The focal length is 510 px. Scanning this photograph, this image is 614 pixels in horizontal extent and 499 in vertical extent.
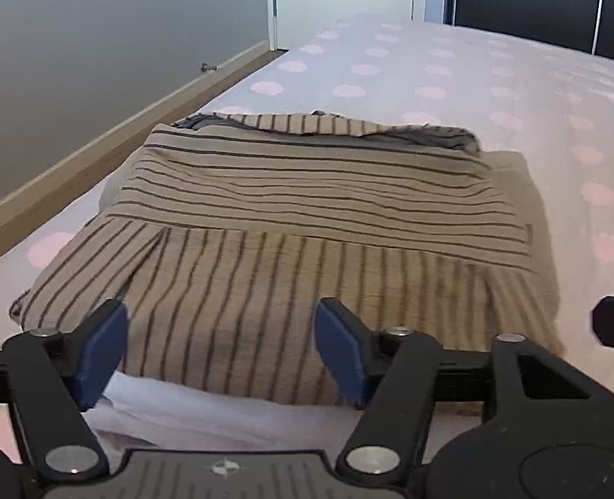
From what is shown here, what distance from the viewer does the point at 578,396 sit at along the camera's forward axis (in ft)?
0.265

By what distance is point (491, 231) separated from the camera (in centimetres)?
30.8

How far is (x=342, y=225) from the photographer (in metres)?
0.296

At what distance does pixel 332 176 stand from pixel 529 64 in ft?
3.856

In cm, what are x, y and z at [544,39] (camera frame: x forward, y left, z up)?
(219.5, -122.2, 98.5)

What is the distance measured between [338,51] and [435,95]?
335 millimetres

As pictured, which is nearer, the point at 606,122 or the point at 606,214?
the point at 606,214

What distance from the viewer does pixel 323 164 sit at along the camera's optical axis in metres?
0.348

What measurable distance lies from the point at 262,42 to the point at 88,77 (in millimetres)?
1313

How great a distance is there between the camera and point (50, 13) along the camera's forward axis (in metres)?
1.305

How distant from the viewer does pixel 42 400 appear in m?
0.071

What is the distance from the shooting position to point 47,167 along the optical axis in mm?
1519

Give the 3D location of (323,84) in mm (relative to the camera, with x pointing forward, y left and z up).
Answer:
(1052, -41, 350)

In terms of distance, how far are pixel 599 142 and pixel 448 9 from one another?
1704 millimetres

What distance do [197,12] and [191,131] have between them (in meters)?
1.926

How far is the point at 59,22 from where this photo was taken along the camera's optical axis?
1350mm

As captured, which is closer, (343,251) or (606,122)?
(343,251)

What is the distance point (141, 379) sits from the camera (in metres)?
0.260

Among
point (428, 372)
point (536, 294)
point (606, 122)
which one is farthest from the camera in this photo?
point (606, 122)

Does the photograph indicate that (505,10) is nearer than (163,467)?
No

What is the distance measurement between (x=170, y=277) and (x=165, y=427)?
3.80 inches

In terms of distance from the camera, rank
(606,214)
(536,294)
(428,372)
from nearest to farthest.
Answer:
(428,372), (536,294), (606,214)

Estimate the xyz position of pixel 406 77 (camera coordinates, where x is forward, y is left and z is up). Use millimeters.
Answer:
(1101, -234, 382)
